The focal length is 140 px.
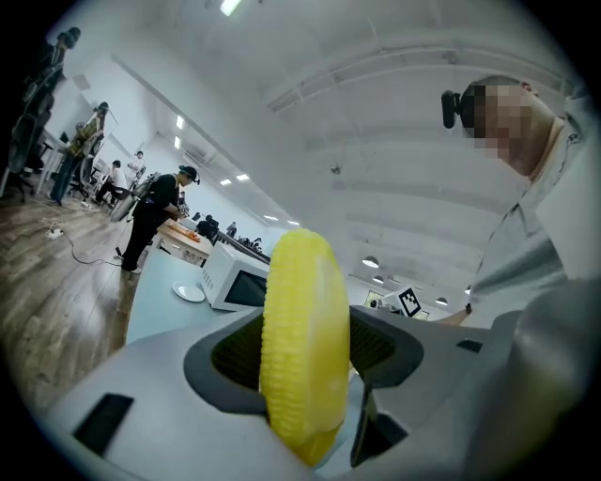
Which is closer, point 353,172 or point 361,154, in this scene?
point 361,154

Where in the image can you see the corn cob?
(303,347)

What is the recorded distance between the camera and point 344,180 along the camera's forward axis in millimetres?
3424

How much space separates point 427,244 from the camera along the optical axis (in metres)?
3.610

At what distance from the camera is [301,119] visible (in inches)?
89.98

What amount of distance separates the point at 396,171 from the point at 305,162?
204.2 cm

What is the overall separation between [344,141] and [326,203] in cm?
200.0

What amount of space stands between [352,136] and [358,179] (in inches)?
44.00

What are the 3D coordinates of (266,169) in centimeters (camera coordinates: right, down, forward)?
(-67.3, -136.8, 253.5)

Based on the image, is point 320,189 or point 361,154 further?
point 320,189

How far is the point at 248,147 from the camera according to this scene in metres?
2.126

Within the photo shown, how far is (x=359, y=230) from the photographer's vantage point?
498.3 cm

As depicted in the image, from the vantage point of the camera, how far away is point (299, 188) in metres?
3.239

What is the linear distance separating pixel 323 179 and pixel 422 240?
3.584 m

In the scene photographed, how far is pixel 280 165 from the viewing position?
2684mm

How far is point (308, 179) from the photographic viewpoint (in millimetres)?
3402

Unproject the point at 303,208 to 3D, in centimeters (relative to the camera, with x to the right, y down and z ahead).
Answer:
(7.2, -84.1, 364.5)

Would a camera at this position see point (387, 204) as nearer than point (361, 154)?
No
